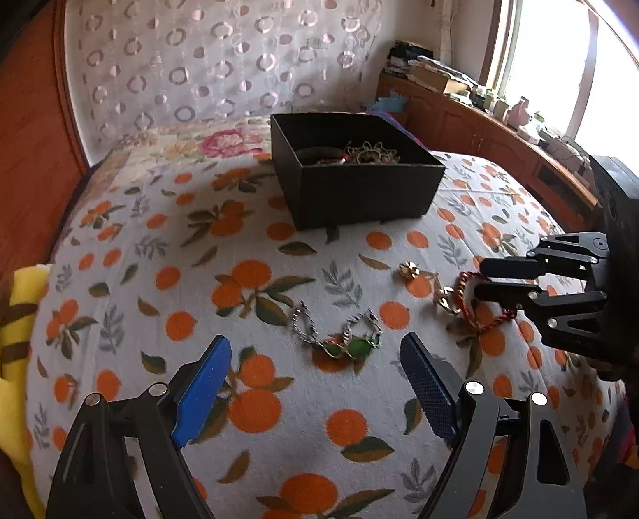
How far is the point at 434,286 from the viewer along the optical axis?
0.573ft

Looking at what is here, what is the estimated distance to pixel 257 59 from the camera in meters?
1.369

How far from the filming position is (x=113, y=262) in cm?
16.0

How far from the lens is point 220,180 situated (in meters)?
0.239

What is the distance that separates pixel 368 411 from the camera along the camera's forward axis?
0.115 metres

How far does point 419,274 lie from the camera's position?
0.591 feet

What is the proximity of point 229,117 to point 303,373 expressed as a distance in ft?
6.684

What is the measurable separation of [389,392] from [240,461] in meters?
0.088

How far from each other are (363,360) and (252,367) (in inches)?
2.45

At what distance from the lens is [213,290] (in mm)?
155

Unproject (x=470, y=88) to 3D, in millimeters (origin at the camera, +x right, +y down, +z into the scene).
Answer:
(1067, -1228, 1245)

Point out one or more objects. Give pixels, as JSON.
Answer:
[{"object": "green-stoned chain", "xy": [359, 349]}]

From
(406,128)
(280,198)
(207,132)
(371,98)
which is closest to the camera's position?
(280,198)

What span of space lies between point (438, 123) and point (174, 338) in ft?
5.979

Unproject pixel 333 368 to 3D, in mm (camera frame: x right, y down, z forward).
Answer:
(8, 60, 131)

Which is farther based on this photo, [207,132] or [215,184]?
[207,132]

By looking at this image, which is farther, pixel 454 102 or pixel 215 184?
pixel 454 102

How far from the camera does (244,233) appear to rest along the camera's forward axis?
0.191m
